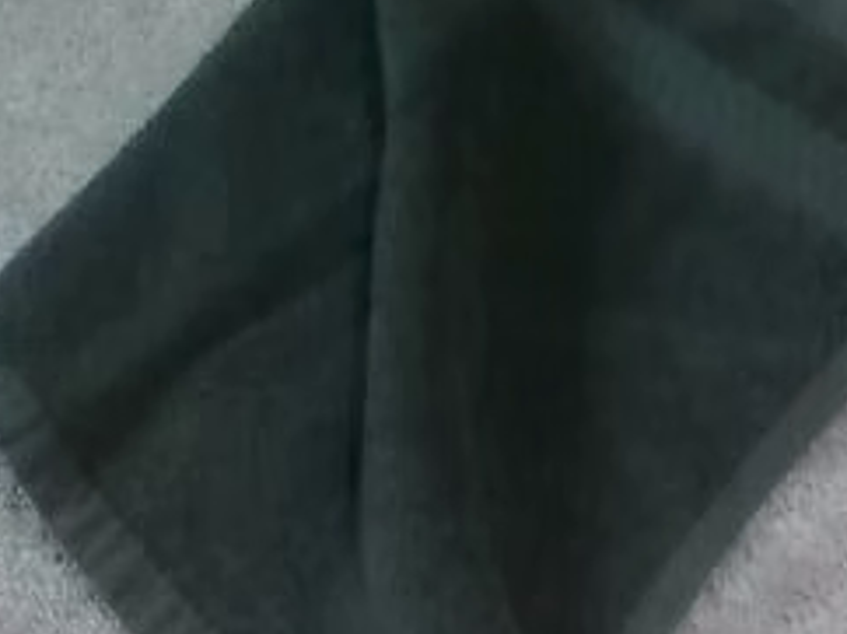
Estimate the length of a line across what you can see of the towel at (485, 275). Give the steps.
Actual span ≈ 17.1 cm
Edge pixels: (221, 45), (751, 508)
Apparent span = √((751 − 221)² + (508 − 45)²) = 704 px
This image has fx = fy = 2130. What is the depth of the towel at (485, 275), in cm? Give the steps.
Depth = focal length × actual span / apparent span = 2130 × 17.1 / 704 = 51.7 cm
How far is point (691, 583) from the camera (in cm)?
44.3
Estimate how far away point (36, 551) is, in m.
0.454
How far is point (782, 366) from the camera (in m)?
0.474
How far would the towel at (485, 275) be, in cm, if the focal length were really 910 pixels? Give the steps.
Depth = focal length × actual span / apparent span = 910 × 17.1 / 704 = 22.1 cm
